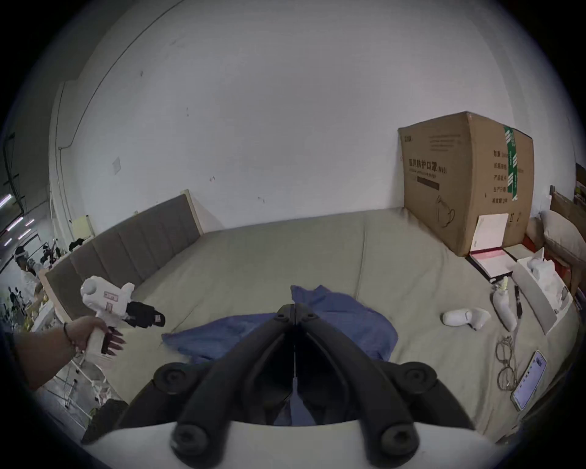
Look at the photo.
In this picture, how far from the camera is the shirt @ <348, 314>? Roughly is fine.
36 centimeters from the camera.

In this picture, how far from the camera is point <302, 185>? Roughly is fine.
104 centimeters from the camera.

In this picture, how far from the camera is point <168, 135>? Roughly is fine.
101 centimeters from the camera.

